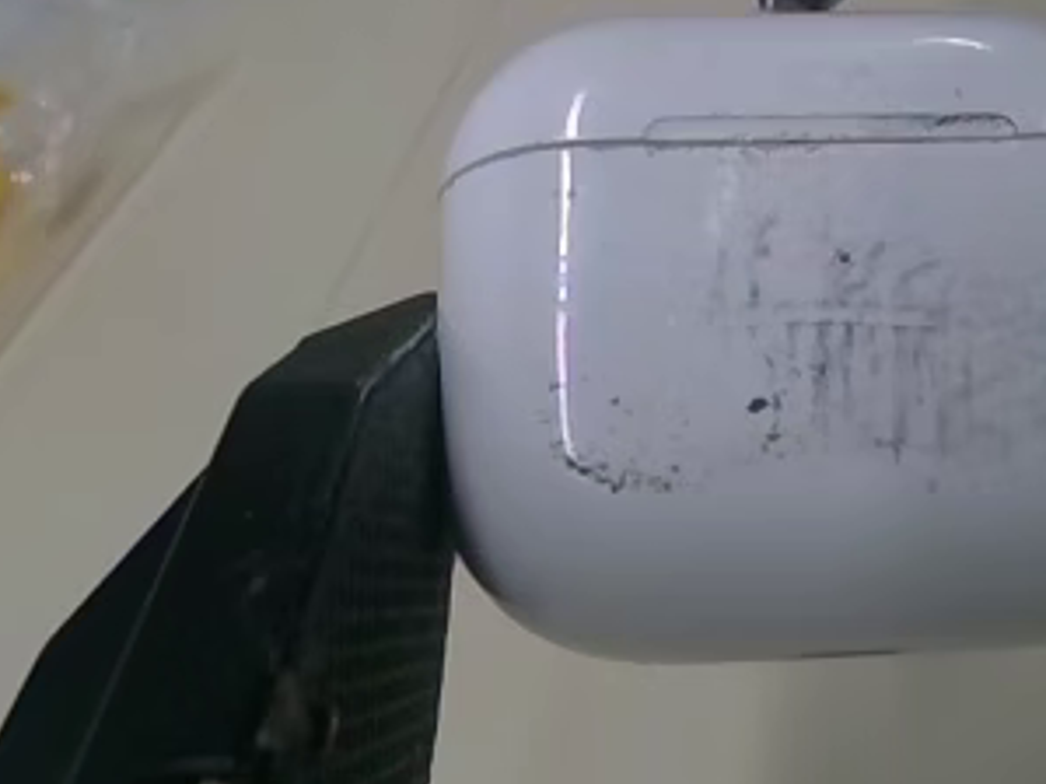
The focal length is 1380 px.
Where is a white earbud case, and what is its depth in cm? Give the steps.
Location: (823, 327)
Edges: (820, 19), (840, 649)
Size in pixels = sqrt((840 - 820)^2 + (649 - 19)^2) = 630 px
Physical size ≈ 4.1 cm
Distance = focal length * physical size / size in pixels = 1380 * 4.1 / 630 = 9.0 cm
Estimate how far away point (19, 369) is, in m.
0.437
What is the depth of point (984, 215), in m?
0.087
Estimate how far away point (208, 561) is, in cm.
6.7
